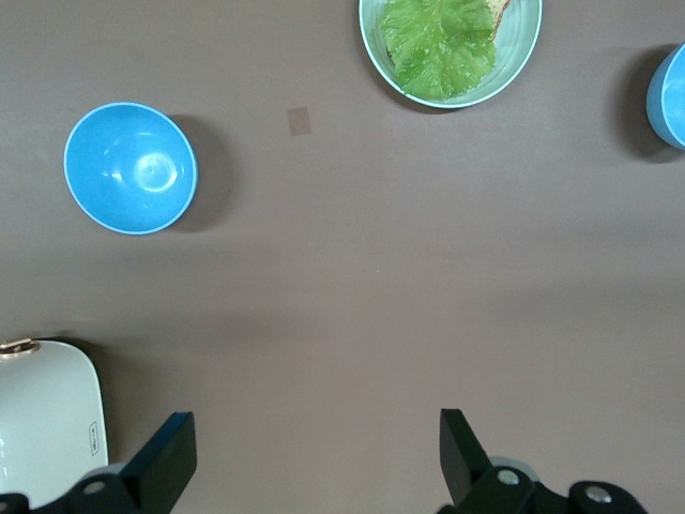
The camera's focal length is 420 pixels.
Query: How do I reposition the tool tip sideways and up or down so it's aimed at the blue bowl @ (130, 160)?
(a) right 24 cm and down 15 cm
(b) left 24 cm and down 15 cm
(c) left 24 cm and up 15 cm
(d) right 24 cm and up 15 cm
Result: (c) left 24 cm and up 15 cm
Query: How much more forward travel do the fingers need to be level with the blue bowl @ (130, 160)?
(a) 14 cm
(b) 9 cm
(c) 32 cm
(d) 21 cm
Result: (c) 32 cm
